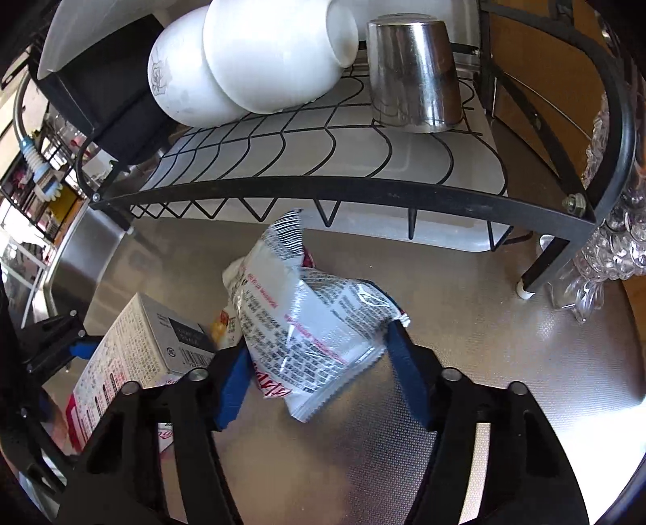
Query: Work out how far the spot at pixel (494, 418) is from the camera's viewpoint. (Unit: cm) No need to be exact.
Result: 6 cm
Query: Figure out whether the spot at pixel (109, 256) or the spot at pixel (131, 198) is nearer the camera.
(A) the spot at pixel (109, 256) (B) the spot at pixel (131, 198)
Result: B
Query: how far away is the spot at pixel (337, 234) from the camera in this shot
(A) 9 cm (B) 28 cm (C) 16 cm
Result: C
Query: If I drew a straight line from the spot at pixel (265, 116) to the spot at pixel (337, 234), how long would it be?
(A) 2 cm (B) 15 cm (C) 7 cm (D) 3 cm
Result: B
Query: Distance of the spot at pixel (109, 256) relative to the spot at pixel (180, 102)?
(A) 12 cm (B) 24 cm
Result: B
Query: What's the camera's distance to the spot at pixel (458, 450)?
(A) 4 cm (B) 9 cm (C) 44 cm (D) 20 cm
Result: A
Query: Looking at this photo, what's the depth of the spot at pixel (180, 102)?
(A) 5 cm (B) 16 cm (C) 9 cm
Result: B
